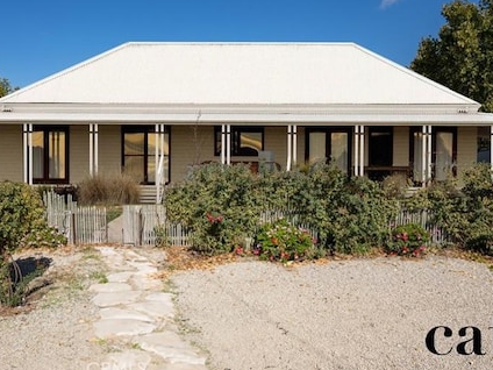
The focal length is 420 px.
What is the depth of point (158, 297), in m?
5.893
